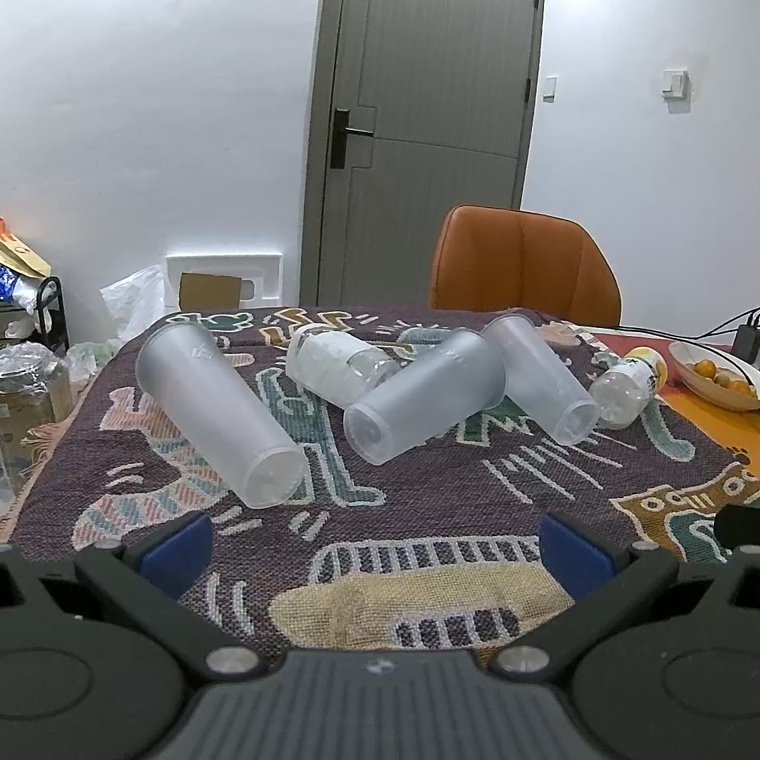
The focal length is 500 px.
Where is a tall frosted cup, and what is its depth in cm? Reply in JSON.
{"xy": [181, 368], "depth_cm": 38.5}
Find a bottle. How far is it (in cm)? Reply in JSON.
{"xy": [625, 389], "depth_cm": 47.5}
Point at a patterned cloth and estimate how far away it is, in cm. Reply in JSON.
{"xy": [418, 551], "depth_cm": 32.7}
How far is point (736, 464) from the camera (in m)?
0.407
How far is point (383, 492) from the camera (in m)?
0.381
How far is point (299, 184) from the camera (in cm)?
168.9
